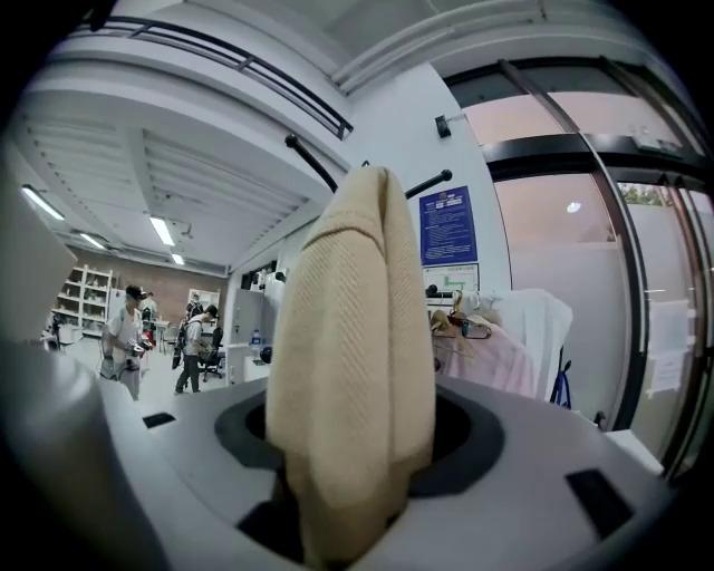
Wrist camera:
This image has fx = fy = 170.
Prompt: What's the distance to the spot at column 320, row 154 from the camera position? Use centimeters. Answer in JSON.
Response: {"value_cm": 108.1}

Prompt: What's the distance to the spot at column 392, row 154 from the camera position? Use centimeters. Answer in JSON.
Response: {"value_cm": 115.5}

Prompt: What's the distance to the spot at column 481, row 204 from the camera position? Use centimeters. Answer in JSON.
Response: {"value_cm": 70.9}

Prompt: What's the distance to the spot at column 404, row 137 from the camera position? Use centimeters. Answer in JSON.
Response: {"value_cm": 108.7}

